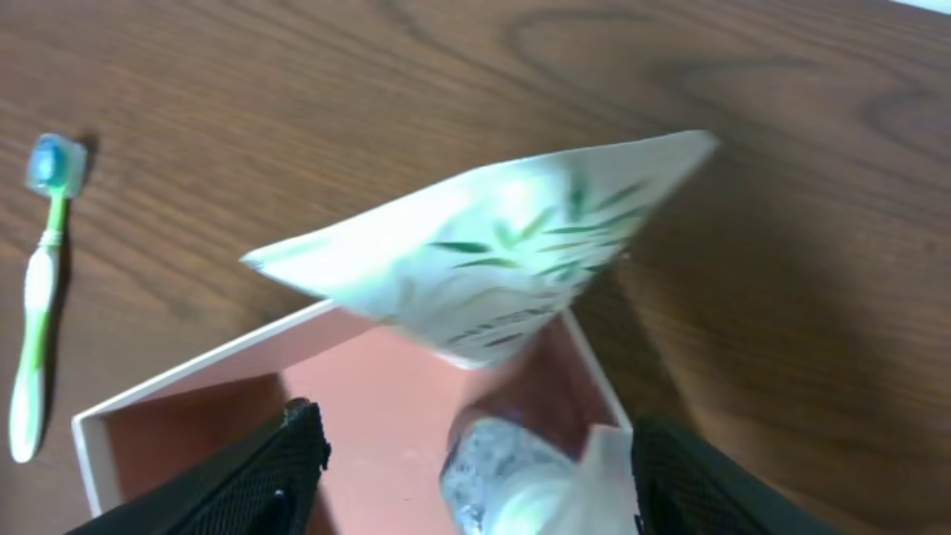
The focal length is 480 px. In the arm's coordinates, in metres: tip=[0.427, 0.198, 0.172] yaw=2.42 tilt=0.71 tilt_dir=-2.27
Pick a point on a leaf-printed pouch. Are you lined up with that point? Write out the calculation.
Leaf-printed pouch: at (476, 268)
Spot straight below the gripper: (477, 417)
Gap right in the image ~ 0.001 m
Gap up in the image ~ 0.035 m
Image right, in the arm's axes = (cos(yaw), sin(yaw)) = (cos(2.42), sin(2.42)) = (-0.751, 0.661)
Image up, in the arm's axes = (-sin(yaw), cos(yaw)) = (-0.661, -0.751)
Move = gap right * image right + gap up * image up = 0.001 * (-0.751, 0.661) + 0.035 * (-0.661, -0.751) = (-0.024, -0.026) m
Target = tip + move = (0.427, 0.198) + (-0.024, -0.026) = (0.403, 0.172) m
Length of the move = sqrt((-0.024)**2 + (-0.026)**2) = 0.035 m
Lined up (within 0.02 m)? 0.035 >= 0.02, so no
